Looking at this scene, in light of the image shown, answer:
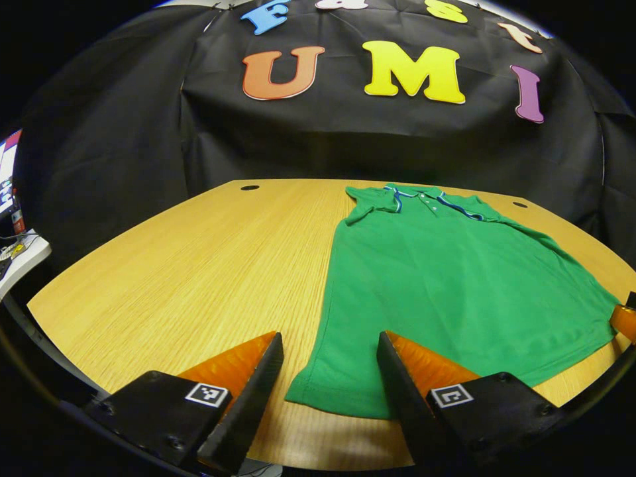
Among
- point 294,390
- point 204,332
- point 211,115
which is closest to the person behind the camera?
point 294,390

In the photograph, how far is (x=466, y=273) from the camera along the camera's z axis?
0.184m

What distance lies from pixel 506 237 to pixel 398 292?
24.6cm

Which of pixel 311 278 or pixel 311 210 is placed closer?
pixel 311 278

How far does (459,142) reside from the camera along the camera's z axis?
0.500 metres

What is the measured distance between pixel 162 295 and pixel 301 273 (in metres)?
0.150

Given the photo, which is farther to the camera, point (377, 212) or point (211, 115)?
point (211, 115)

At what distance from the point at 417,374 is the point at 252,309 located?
5.29 inches

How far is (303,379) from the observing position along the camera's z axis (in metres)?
0.105

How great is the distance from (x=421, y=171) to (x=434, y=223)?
1.281 ft

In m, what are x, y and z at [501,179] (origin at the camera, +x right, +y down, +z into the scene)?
(0.636, -0.243, 0.512)

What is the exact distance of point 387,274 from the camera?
0.199 m

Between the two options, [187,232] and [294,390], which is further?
[187,232]

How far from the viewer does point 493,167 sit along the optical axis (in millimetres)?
502

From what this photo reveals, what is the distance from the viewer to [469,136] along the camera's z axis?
18.83 inches

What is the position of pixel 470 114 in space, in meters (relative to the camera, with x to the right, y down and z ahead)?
(0.474, -0.461, 0.436)

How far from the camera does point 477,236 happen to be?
25.4cm

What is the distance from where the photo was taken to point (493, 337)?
10.8cm

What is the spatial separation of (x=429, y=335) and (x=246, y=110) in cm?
81.8

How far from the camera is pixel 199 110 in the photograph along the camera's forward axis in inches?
23.20

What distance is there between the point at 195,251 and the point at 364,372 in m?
0.245

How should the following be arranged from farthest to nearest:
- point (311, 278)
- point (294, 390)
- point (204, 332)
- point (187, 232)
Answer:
point (187, 232)
point (311, 278)
point (204, 332)
point (294, 390)

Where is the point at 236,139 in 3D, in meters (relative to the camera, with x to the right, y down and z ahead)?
(-0.304, -0.405, 0.656)
